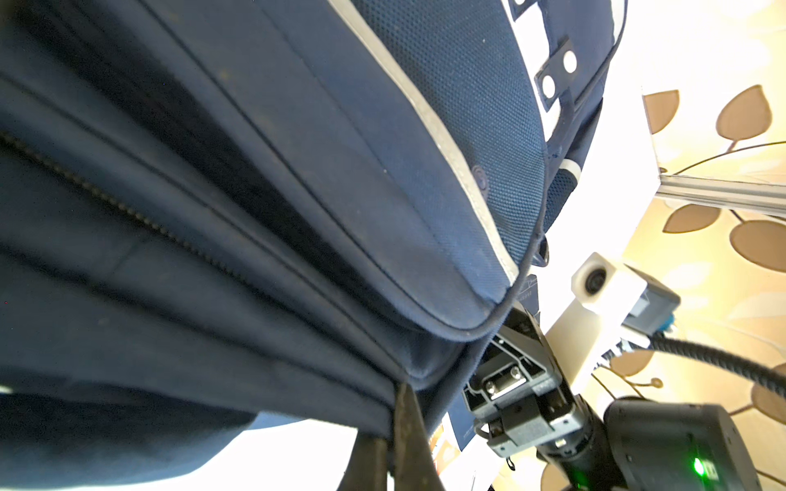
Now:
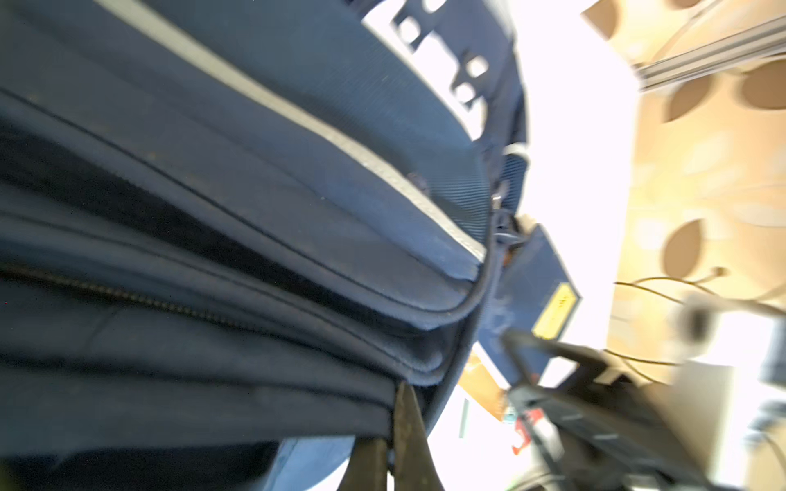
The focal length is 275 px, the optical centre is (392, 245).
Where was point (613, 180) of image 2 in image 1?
hidden
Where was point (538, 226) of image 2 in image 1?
[534, 279]
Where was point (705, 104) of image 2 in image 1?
[702, 231]
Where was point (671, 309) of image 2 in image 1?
[603, 400]
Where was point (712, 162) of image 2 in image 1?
[689, 285]
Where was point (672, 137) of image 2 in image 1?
[664, 248]
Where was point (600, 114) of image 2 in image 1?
[619, 199]
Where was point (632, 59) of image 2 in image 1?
[659, 162]
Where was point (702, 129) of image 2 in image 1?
[691, 253]
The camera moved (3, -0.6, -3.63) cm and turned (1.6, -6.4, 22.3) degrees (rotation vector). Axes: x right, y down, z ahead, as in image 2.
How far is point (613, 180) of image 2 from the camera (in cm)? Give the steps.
Same point in image 1: hidden, so can't triangulate
Depth by eye ~ 51.3 cm
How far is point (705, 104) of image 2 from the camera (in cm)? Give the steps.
Same point in image 1: (702, 231)
Lens distortion: small, but non-square pixels can throw off triangulation
Depth by eye ~ 50.7 cm
